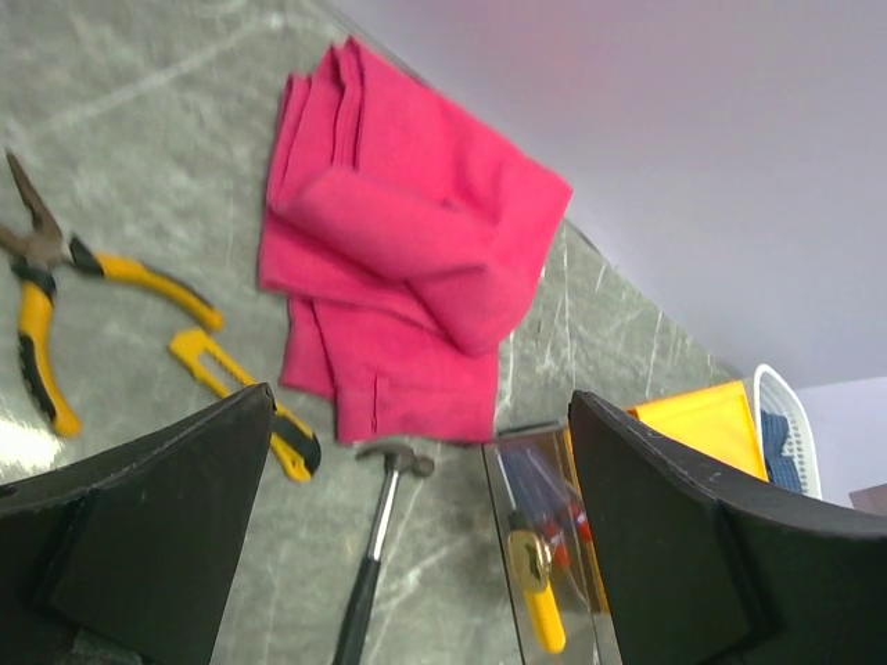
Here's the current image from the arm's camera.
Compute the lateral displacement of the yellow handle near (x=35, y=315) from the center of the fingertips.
left: 8.4 in
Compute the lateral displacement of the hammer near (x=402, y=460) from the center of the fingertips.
left: 1.0 in
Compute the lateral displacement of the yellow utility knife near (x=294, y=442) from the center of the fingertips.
left: 3.8 in
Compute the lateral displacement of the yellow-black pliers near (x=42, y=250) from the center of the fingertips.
left: 8.5 in
